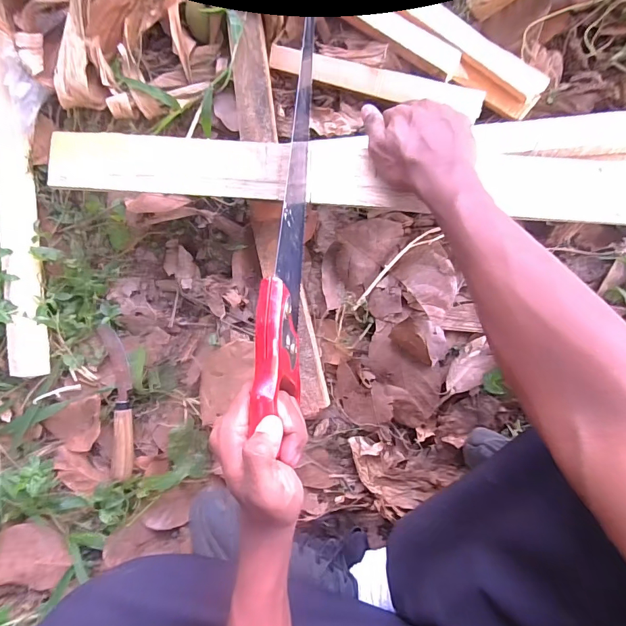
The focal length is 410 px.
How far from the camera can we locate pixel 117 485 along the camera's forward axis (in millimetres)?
490

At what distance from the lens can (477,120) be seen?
0.444 m

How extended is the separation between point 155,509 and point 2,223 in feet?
1.327

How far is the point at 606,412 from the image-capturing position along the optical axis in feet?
0.671

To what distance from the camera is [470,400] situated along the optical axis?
43.8cm

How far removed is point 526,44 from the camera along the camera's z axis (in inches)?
16.30

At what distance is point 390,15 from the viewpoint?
427 millimetres

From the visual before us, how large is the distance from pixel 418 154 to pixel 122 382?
42.2 cm

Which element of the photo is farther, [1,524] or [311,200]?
[1,524]

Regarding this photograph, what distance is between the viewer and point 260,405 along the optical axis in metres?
0.289

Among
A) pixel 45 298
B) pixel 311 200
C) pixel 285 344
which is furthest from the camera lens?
pixel 45 298

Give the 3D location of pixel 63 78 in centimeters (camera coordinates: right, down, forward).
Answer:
(-27.9, -26.2, 45.5)

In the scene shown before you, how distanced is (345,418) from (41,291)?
408mm

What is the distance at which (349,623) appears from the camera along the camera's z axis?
35.9 cm

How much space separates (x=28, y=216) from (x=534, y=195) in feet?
1.943

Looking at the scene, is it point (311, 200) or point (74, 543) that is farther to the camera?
point (74, 543)

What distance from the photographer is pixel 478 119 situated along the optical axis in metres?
0.445

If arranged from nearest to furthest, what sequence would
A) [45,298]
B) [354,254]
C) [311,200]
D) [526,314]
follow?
[526,314], [311,200], [354,254], [45,298]

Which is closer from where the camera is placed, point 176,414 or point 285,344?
point 285,344

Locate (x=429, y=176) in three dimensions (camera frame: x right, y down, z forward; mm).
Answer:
(100, -117, 349)

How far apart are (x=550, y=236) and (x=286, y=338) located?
11.70 inches

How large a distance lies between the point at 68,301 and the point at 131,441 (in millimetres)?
197

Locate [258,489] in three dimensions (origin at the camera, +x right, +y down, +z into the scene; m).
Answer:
(-0.035, 0.112, 0.259)
